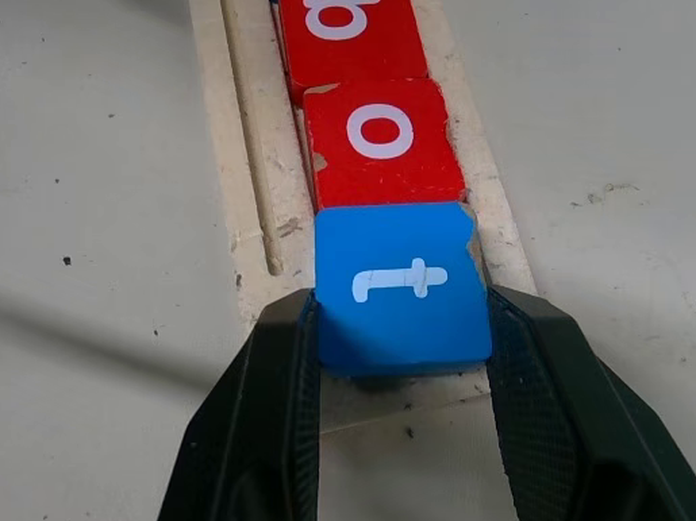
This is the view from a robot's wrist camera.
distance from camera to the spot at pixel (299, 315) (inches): 3.2
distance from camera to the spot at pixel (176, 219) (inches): 4.4
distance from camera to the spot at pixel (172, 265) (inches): 4.3
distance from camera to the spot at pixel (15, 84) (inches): 4.7
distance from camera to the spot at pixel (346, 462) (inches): 3.8
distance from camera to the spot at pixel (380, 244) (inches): 3.7
